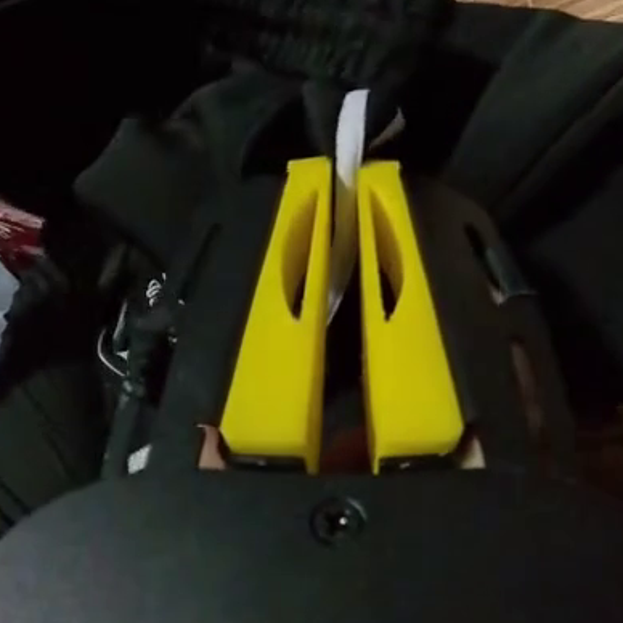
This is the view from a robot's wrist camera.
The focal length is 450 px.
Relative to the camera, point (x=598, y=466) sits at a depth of 150 millimeters.
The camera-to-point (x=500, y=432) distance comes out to 66 millimeters.
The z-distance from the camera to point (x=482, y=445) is 65 millimeters.
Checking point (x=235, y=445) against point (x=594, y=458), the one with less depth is point (x=235, y=445).
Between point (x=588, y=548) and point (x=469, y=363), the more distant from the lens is point (x=469, y=363).
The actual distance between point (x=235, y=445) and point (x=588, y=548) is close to 51 millimeters.
